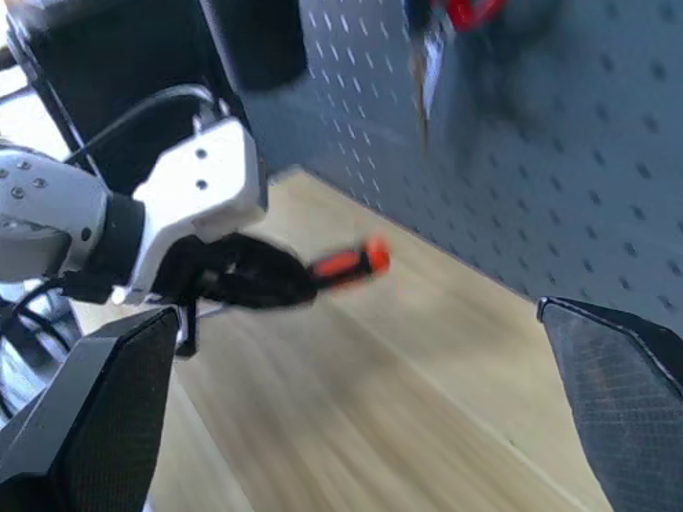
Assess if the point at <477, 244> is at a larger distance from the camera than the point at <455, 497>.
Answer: Yes.
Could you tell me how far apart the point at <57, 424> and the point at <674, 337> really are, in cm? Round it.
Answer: 9 centimeters.
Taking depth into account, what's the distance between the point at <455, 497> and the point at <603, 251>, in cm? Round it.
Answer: 16 centimeters.
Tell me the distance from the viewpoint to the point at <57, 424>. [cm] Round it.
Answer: 6 centimeters.
